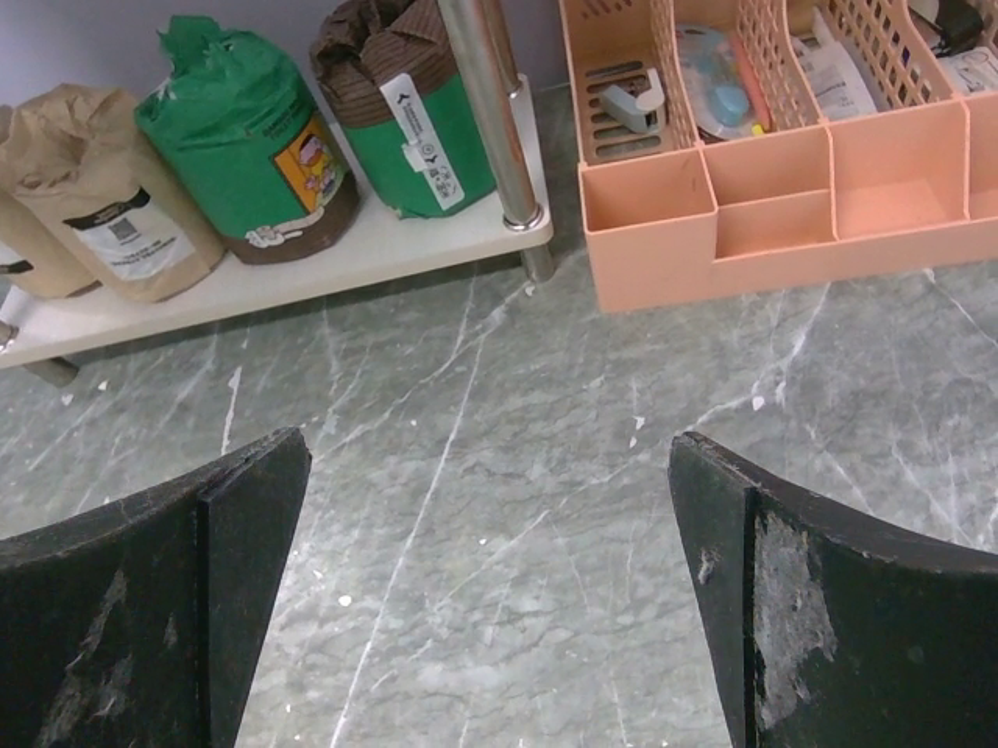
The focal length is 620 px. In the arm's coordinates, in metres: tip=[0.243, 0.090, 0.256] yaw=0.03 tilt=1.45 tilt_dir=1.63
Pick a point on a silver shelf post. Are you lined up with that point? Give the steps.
Silver shelf post: pixel (515, 172)
Where the gripper would land if it went straight down: (616, 622)
Error right in the picture: about -0.031 m
Error up in the picture: about 0.262 m
Picture right, in the arm's axes = (cos(yaw), sin(yaw)) = (cos(0.03), sin(0.03)) = (1.000, 0.030)
Picture up, in the arm's axes = (-sin(yaw), cos(yaw)) = (-0.030, 1.000)
Move = error right * picture right + error up * picture up = -0.031 * (1.000, 0.030) + 0.262 * (-0.030, 1.000) = (-0.039, 0.261) m
Goal = tip + move = (0.243, 0.090) + (-0.039, 0.261) = (0.204, 0.351) m
Length of the move = sqrt((-0.039)^2 + 0.261^2) = 0.264 m
Lined up (within 0.02 m)? 0.264 >= 0.02, so no
